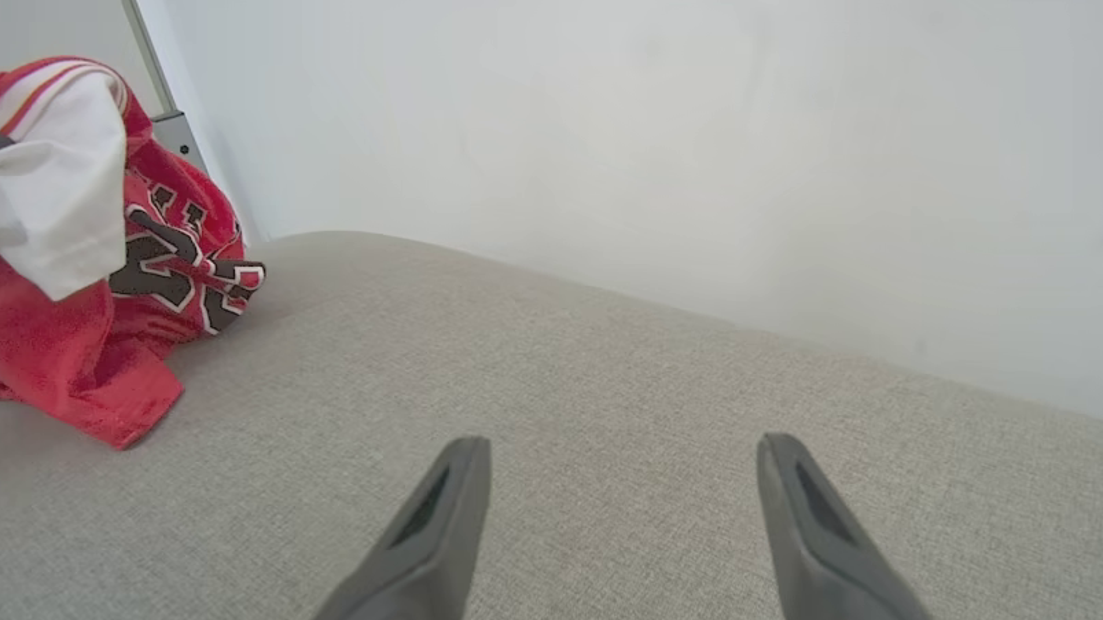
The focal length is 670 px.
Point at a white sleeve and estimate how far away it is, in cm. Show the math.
Position in the image: (33, 201)
Endpoints: (16, 144), (112, 272)
Apparent span = sqrt((112 - 16)^2 + (272 - 144)^2) = 160 px
Actual span: about 6.3 cm
Distance = focal length * actual span / apparent span = 670 * 6.3 / 160 = 26.4 cm
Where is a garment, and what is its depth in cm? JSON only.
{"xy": [70, 245], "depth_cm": 27.5}
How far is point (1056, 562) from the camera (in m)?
0.218
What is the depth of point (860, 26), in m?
0.397
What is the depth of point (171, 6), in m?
0.792
